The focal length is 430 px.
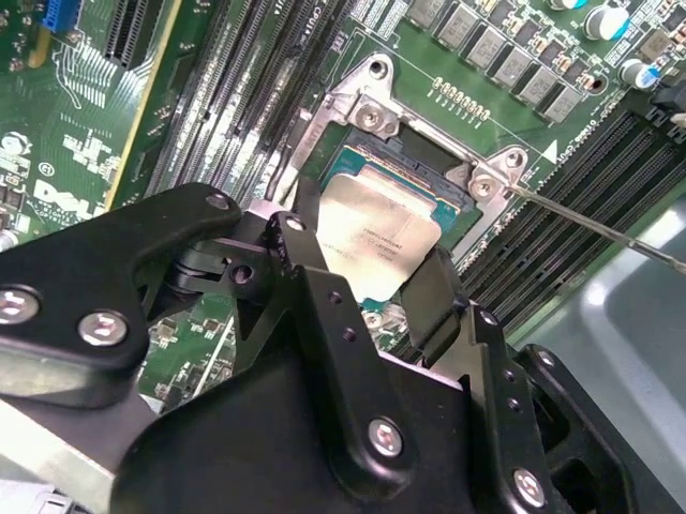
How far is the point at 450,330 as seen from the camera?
0.396 feet

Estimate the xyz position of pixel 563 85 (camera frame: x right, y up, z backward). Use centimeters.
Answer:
(6.9, 5.3, -13.1)

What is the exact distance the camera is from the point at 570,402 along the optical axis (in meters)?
0.100

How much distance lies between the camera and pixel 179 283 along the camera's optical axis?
9.9 cm

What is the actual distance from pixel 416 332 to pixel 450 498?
0.072 meters

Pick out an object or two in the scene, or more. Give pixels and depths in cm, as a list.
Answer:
- socket (370,119): 13.5 cm
- cpu (382,237): 14.5 cm
- thin latch lever (586,222): 11.5 cm

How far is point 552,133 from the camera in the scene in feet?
0.469

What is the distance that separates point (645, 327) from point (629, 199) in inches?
1.84

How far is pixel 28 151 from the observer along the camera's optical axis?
0.147m

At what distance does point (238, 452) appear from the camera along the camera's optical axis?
0.188 feet

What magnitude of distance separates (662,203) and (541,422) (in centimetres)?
10.7

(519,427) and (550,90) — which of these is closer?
(519,427)

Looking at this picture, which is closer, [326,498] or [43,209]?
[326,498]

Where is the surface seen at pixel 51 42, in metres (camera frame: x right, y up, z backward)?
(-0.089, 0.065, -0.129)

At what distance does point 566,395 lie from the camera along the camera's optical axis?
10.1 centimetres

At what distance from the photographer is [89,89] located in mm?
136

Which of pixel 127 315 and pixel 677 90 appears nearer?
pixel 127 315

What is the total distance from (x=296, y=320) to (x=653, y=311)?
0.140 metres
